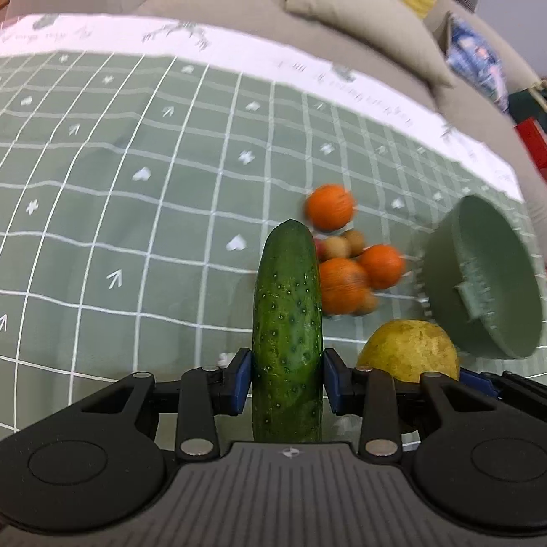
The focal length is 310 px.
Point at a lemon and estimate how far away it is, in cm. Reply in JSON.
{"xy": [402, 348], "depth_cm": 15.7}
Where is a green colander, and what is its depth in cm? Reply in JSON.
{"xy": [481, 287], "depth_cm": 38.3}
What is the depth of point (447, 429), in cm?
6.2
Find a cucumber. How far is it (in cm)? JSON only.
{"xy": [287, 341], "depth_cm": 13.8}
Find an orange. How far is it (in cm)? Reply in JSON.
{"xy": [329, 205], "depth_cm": 28.0}
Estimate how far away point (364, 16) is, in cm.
49.5
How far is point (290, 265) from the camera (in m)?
0.153
